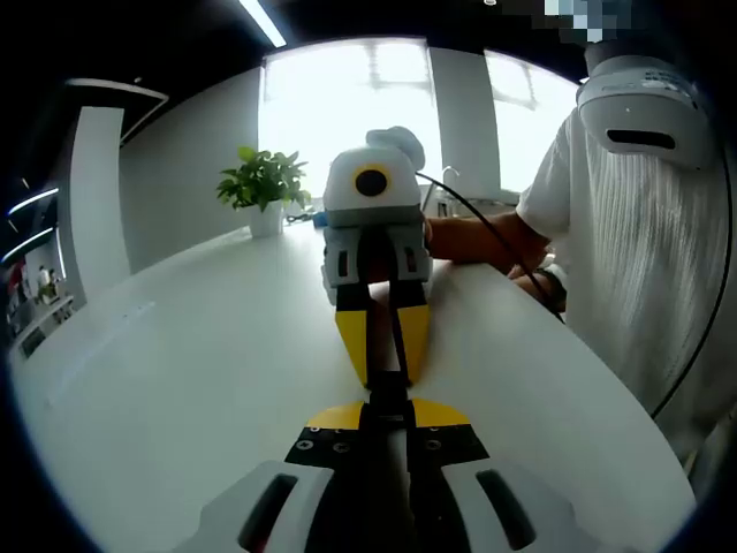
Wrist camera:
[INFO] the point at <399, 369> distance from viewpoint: 6.2in.
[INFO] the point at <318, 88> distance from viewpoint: 65.8in.
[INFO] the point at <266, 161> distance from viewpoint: 28.2in.
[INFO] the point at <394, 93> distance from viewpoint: 67.9in.
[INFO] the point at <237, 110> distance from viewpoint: 61.7in.
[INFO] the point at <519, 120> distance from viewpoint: 65.8in.
